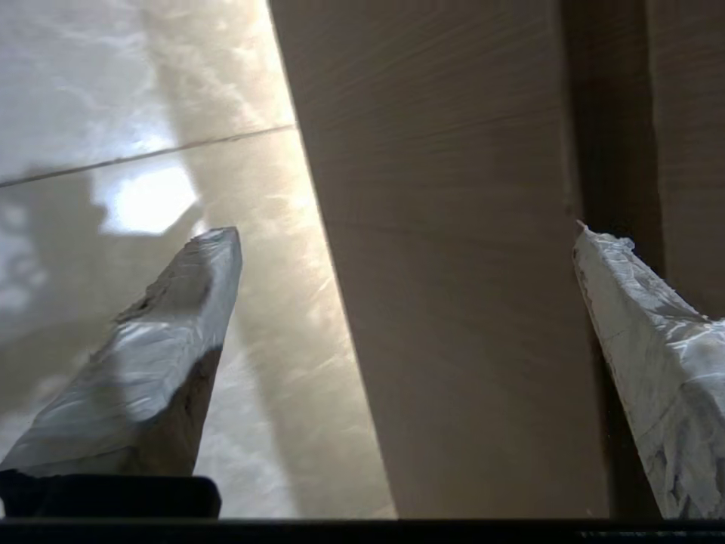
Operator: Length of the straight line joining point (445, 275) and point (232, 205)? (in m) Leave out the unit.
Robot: 0.367
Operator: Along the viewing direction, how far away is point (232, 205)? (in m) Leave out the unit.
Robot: 0.564
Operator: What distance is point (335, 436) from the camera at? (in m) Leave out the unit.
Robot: 0.658
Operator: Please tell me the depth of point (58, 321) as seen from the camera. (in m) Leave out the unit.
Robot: 0.503
